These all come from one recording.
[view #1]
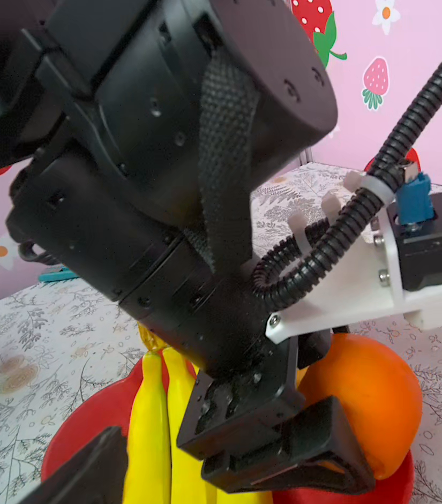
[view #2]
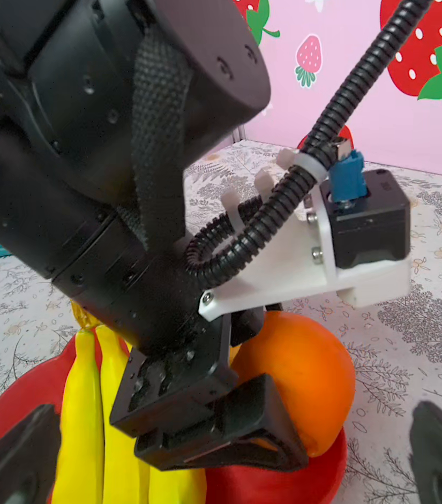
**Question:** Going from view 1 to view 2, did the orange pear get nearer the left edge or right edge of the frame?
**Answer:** left edge

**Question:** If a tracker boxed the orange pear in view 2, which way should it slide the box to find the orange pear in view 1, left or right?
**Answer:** right

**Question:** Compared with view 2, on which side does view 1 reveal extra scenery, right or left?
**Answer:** left

